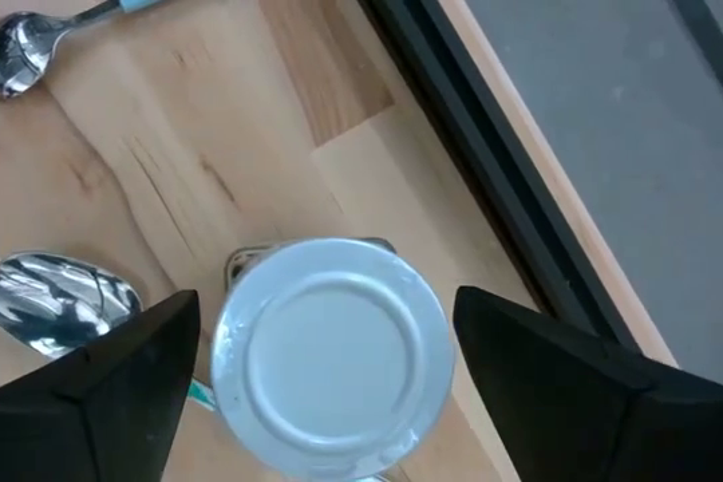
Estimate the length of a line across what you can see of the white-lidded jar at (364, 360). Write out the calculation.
True size ≈ 4.4 cm
Edge pixels: (212, 360), (453, 360)
Size in the image = 453 - 212 = 241 px
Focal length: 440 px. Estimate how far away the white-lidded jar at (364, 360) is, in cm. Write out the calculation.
Distance = focal length * true size / size in the image = 440 * 4.4 / 241 = 8.0 cm
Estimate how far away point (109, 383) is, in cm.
6.5
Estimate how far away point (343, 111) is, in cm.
18.8
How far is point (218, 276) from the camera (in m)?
0.184
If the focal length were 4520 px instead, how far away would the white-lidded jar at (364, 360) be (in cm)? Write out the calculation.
Distance = focal length * true size / size in the image = 4520 * 4.4 / 241 = 82.5 cm
